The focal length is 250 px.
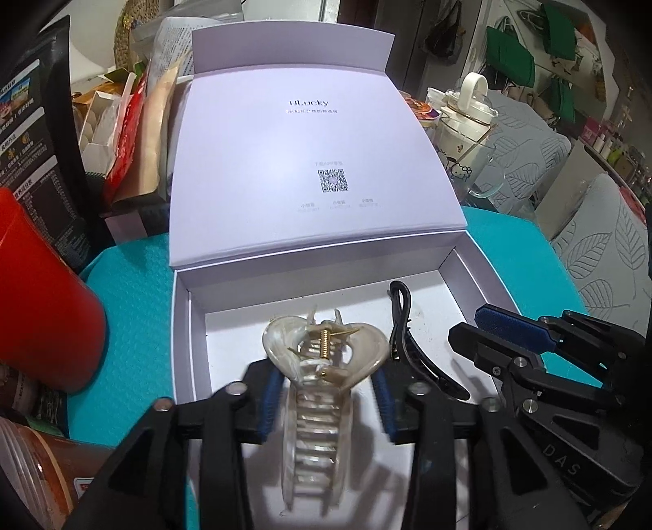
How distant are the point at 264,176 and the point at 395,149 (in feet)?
0.365

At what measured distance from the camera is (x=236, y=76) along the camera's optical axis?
17.8cm

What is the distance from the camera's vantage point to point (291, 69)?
19.3cm

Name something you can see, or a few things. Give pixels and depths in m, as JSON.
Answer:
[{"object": "teal mat", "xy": [135, 285], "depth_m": 0.174}]

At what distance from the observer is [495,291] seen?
163mm

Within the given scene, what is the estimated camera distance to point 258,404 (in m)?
0.074

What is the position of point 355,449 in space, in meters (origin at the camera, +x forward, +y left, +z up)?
(0.133, -0.020, -0.112)

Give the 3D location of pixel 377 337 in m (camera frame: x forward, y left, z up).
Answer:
(0.106, -0.023, -0.027)

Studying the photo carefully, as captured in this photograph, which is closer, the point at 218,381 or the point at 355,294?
the point at 218,381

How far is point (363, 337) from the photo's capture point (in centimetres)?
11.0

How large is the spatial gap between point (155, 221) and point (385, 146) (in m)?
0.217

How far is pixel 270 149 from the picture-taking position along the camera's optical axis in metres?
0.161

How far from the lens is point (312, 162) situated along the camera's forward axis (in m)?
0.164

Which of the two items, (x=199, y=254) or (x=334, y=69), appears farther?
(x=334, y=69)

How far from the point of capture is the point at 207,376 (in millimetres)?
143

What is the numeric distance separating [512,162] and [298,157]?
0.612 metres

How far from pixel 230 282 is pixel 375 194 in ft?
0.380

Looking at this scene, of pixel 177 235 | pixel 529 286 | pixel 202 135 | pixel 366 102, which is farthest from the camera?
pixel 529 286
